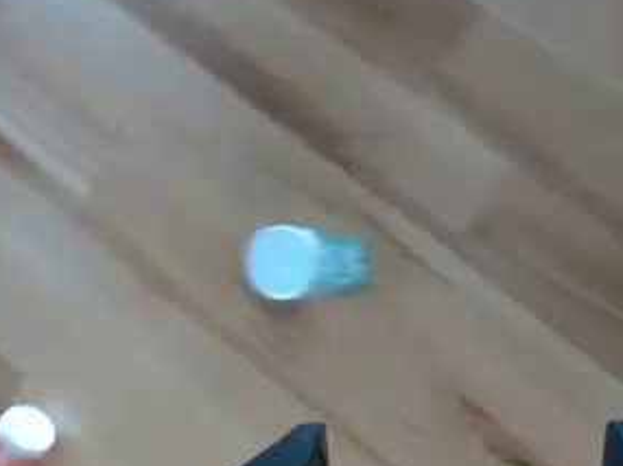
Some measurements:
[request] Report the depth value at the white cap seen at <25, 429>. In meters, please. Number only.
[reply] 0.346
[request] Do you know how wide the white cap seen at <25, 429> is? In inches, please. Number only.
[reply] 1.1
